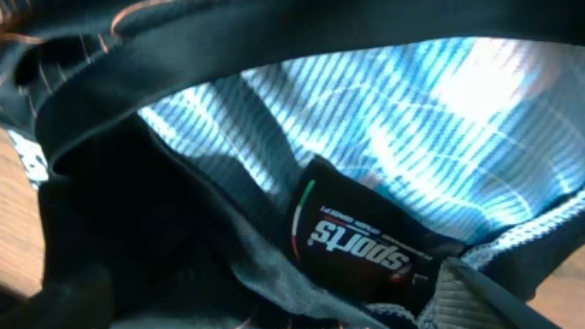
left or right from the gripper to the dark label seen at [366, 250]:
Right
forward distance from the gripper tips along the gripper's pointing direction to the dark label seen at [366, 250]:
0.04 metres
